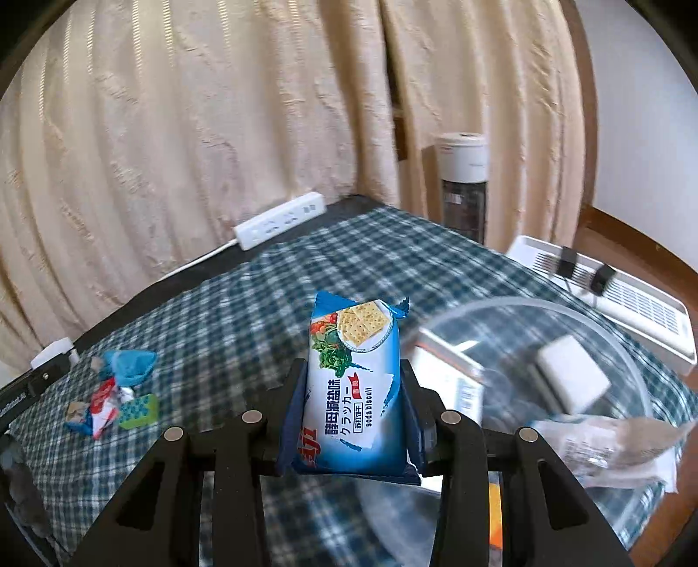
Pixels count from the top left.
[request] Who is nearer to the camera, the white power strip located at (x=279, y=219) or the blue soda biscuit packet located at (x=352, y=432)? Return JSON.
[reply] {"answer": "blue soda biscuit packet"}
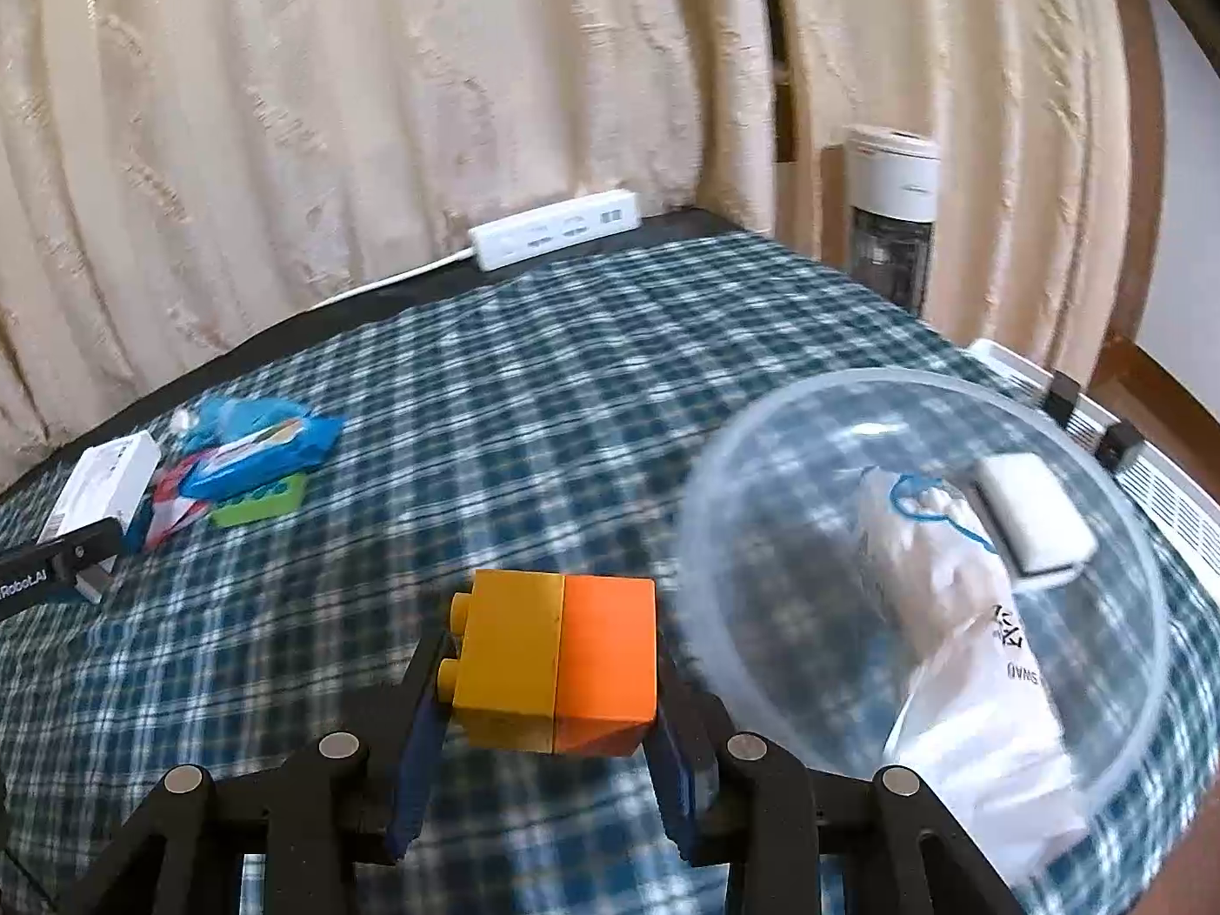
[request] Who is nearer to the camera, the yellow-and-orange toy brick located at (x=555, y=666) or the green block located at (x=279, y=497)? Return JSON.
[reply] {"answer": "yellow-and-orange toy brick"}
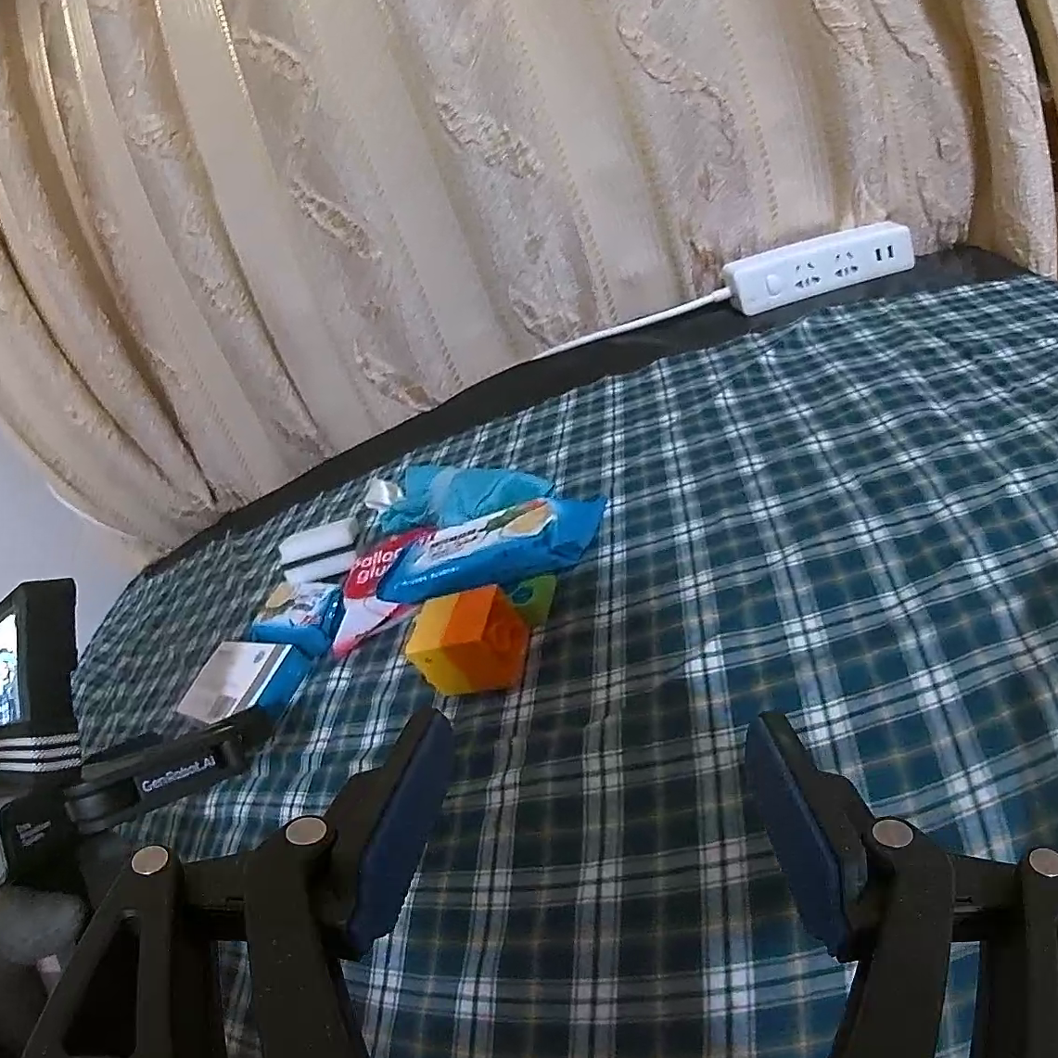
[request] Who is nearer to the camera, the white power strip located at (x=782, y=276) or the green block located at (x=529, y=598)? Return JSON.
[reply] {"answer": "green block"}
